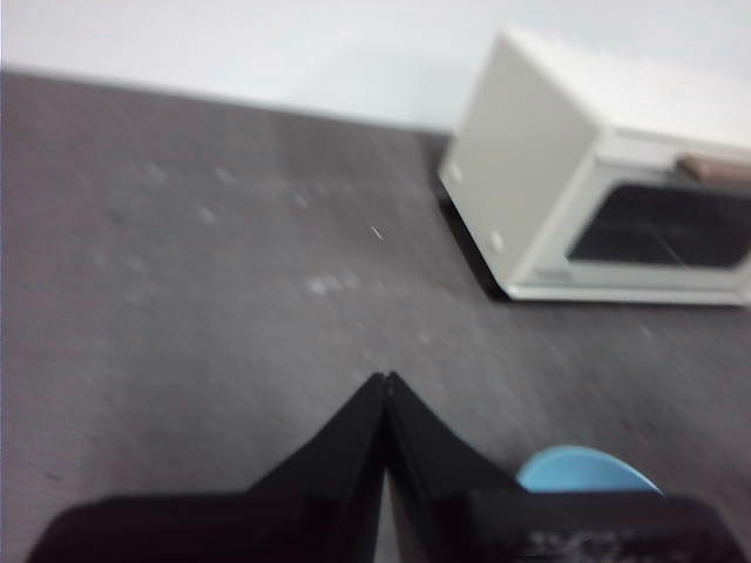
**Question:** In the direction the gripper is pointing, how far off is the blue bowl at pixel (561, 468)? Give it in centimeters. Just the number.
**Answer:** 17.0

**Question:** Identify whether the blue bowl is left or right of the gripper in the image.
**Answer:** right

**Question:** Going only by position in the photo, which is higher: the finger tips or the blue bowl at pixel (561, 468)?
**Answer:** the finger tips

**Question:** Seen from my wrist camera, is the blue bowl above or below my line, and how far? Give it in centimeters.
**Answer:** 15.7 down

